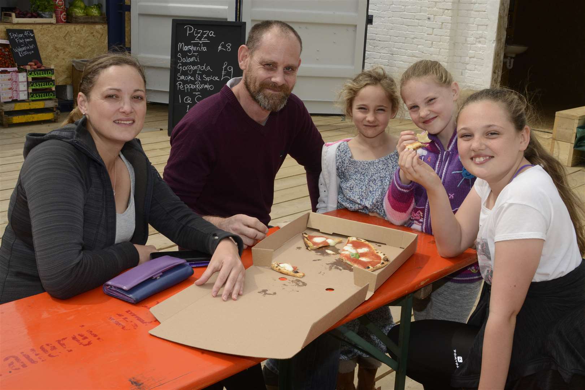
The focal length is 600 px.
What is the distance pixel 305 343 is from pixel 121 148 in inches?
42.1

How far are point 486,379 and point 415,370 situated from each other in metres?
0.38

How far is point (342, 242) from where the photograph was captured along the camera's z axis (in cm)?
219

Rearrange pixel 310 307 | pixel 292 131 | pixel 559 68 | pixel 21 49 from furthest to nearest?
pixel 559 68
pixel 21 49
pixel 292 131
pixel 310 307

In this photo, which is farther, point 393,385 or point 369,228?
point 393,385

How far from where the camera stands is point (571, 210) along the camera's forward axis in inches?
74.6

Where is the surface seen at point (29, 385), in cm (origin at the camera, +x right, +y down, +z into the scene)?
(-56, 41, 128)

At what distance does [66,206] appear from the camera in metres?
1.72

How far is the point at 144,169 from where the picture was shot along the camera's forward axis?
2.15 m

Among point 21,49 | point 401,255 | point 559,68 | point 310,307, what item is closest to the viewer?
point 310,307

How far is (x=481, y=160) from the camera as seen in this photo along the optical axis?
1862mm

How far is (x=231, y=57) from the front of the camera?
20.3 ft

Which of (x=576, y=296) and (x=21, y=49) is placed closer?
(x=576, y=296)

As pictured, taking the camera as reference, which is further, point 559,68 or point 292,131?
point 559,68

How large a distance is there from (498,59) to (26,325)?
7095 millimetres

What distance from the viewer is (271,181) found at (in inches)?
114

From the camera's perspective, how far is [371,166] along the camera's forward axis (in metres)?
2.62

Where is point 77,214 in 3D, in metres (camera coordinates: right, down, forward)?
(-0.63, 0.06, 1.74)

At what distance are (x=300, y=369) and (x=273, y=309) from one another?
0.73 metres

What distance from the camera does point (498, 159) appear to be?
184 centimetres

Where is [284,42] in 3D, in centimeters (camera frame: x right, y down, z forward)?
(-3, -67, 260)

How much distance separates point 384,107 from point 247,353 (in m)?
1.52

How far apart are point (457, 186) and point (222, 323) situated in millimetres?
1253
